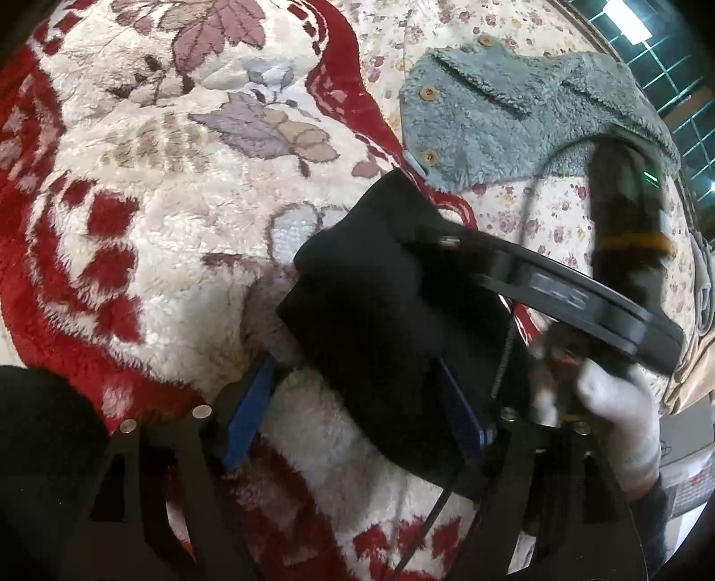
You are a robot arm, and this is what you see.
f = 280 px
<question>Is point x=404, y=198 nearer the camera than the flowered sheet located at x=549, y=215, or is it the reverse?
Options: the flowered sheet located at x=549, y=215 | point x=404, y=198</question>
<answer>point x=404, y=198</answer>
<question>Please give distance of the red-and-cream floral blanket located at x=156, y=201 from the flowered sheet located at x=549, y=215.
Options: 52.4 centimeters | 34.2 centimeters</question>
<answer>52.4 centimeters</answer>
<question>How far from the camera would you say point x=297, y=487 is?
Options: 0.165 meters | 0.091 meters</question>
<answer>0.091 meters</answer>
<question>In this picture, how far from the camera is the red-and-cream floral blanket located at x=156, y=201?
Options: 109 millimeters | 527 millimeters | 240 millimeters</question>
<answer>109 millimeters</answer>
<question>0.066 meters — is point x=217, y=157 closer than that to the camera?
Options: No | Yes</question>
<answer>No</answer>
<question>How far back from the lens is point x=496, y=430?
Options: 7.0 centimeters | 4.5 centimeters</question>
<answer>7.0 centimeters</answer>
